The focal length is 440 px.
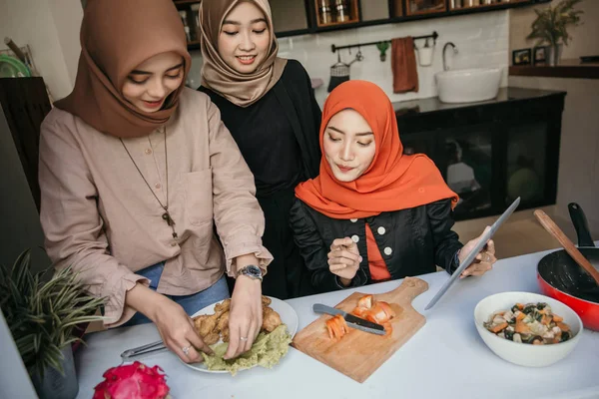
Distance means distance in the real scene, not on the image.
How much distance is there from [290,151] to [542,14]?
9.72ft

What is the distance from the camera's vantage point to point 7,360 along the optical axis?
0.69m

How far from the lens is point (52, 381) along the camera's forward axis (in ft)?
2.79

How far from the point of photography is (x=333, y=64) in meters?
3.65

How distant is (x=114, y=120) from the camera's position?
3.58ft

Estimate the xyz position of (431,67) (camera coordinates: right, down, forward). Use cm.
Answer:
(113, -113, 374)

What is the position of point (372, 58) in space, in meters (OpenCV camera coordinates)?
(0.62, -1.19, 3.68)

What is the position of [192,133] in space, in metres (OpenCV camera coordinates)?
(-0.30, -0.19, 1.22)

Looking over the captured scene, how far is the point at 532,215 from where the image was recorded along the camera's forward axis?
3.68 meters

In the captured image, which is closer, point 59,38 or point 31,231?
point 31,231

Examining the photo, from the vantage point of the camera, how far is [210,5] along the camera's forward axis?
1.50 m

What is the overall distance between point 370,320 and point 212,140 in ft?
2.14

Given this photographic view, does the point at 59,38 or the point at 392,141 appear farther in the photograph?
the point at 59,38

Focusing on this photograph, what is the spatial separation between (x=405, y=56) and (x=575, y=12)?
1.30 m

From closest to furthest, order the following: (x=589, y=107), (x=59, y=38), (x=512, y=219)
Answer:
(x=59, y=38) < (x=589, y=107) < (x=512, y=219)

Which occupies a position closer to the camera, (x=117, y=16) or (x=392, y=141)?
(x=117, y=16)

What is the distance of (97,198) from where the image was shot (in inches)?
45.0

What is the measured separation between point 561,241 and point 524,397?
371 millimetres

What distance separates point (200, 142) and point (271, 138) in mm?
453

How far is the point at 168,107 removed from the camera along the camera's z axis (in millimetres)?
1151

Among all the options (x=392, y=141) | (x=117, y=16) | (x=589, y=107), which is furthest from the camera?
(x=589, y=107)

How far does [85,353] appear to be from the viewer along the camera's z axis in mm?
1066

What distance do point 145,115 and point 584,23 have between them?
3837 millimetres
